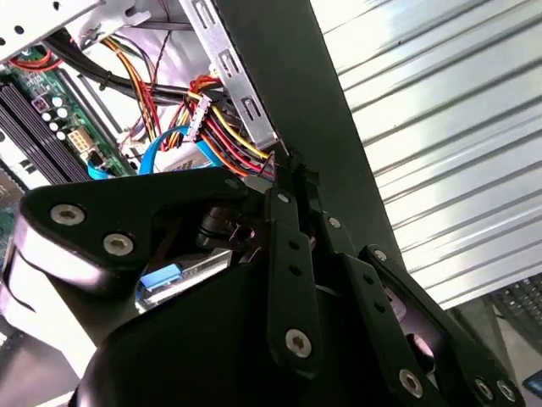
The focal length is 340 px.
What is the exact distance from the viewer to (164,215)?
88 millimetres

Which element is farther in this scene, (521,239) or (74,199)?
(521,239)

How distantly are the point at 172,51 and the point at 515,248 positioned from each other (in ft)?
1.555

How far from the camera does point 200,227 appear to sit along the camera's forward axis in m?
0.106

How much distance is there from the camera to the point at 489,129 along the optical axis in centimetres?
35.8

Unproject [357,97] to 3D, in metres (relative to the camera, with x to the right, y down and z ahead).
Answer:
(0.087, -0.103, 0.331)

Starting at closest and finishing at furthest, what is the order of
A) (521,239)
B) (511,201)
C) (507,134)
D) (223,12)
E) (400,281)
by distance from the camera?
(400,281) → (223,12) → (507,134) → (511,201) → (521,239)

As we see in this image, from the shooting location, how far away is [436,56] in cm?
31.8

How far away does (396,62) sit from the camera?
1.044ft

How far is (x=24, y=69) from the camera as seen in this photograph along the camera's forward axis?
10.24 inches

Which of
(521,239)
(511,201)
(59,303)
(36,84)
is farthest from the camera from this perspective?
(521,239)

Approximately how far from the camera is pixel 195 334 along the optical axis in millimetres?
64

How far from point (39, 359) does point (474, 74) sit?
20.46 inches

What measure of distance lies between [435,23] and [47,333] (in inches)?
14.26

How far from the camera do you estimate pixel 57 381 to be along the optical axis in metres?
0.284

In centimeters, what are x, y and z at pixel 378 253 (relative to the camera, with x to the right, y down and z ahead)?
(3.9, 1.8, 12.0)

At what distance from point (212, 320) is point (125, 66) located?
0.227 m

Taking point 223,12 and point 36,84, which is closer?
point 223,12

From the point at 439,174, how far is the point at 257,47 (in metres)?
0.309

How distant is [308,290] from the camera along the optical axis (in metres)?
0.079

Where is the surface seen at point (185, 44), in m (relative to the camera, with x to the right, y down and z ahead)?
(-0.074, -0.136, 0.289)

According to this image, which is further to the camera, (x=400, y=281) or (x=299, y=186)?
(x=299, y=186)

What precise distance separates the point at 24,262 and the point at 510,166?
45.5 centimetres
